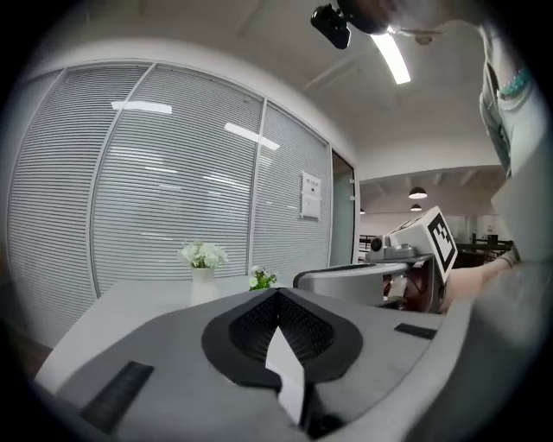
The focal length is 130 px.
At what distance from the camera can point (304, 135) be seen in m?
1.423

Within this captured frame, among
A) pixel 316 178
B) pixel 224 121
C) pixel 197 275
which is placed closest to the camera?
pixel 197 275

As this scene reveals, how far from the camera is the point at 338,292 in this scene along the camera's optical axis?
0.299 ft

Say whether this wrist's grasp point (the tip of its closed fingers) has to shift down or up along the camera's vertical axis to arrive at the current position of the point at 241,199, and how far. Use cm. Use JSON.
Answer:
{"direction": "up", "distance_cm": 22.1}

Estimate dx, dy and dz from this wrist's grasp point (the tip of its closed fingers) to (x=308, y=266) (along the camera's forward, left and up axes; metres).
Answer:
(1.310, -0.345, -0.457)

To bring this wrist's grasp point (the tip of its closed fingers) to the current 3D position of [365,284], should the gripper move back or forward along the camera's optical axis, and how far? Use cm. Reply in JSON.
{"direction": "back", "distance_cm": 2.3}

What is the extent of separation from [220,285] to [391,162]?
302.7 cm

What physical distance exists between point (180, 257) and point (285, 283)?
108.5cm

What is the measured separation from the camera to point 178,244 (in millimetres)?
700

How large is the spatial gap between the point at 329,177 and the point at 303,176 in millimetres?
579

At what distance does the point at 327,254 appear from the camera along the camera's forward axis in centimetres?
164.5

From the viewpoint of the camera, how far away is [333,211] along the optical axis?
2542 millimetres

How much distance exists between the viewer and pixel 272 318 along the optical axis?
9.6 cm

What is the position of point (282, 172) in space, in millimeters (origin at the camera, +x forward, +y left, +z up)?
(1211, -49, 480)

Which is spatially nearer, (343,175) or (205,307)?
(205,307)

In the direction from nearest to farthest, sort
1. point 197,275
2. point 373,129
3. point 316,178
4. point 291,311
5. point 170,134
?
1. point 291,311
2. point 197,275
3. point 170,134
4. point 316,178
5. point 373,129

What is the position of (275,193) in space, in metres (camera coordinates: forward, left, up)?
(1.157, 0.024, 0.253)

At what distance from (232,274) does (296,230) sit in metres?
0.737

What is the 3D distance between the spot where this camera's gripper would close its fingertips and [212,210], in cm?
86.8

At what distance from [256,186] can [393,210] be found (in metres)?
4.972

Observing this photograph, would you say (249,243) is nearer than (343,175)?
Yes

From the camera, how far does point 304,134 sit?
1.423 meters

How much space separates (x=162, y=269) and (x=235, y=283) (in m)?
0.485

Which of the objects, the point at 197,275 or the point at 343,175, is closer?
the point at 197,275

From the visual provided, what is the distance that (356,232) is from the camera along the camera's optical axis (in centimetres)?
222.6

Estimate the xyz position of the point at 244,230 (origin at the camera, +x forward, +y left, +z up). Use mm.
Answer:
(982, 253, -65)

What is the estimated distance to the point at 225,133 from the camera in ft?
2.829
